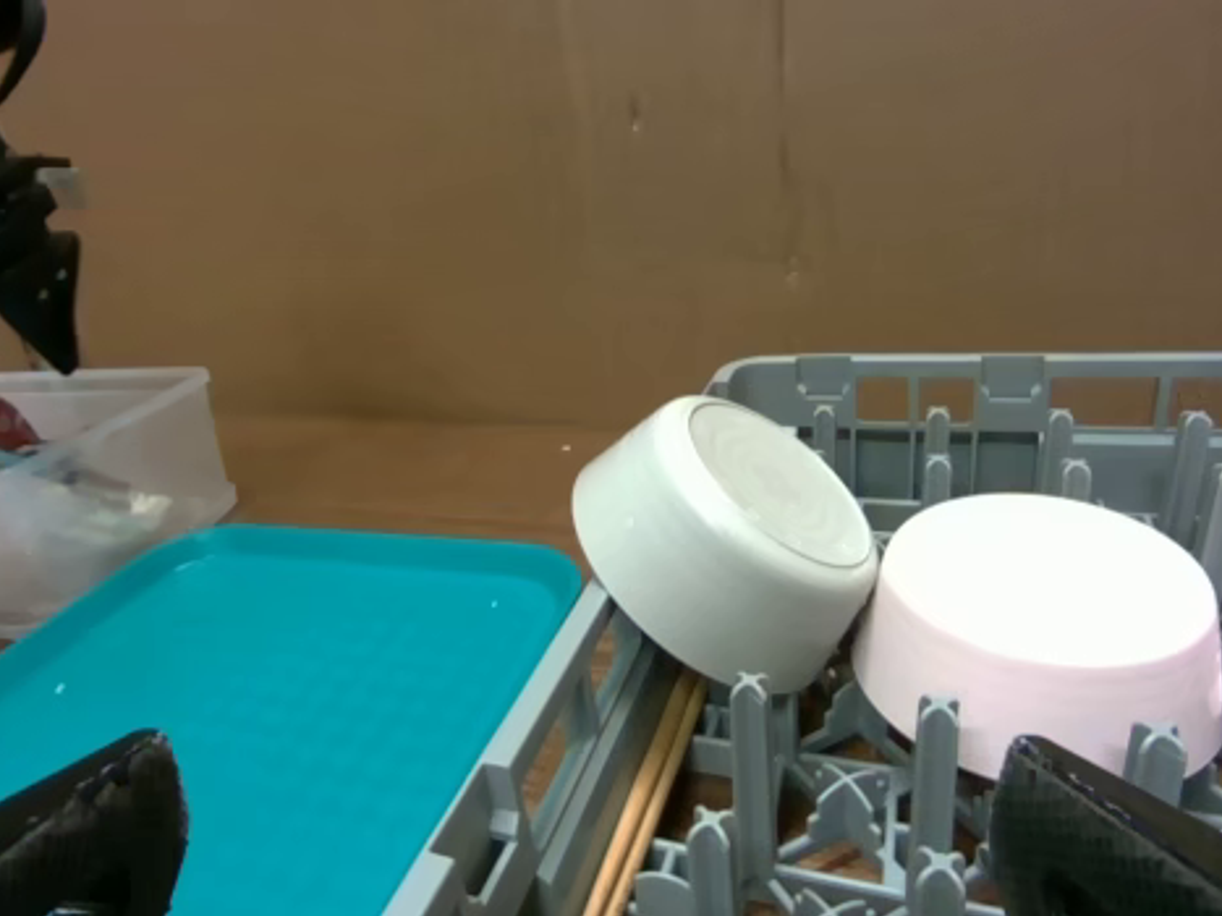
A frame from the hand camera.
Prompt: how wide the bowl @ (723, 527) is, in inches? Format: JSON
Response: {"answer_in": 3.9}

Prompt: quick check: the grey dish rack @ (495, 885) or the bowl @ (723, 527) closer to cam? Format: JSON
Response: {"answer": "grey dish rack"}

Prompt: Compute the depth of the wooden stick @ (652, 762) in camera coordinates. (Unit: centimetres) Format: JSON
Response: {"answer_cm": 30.3}

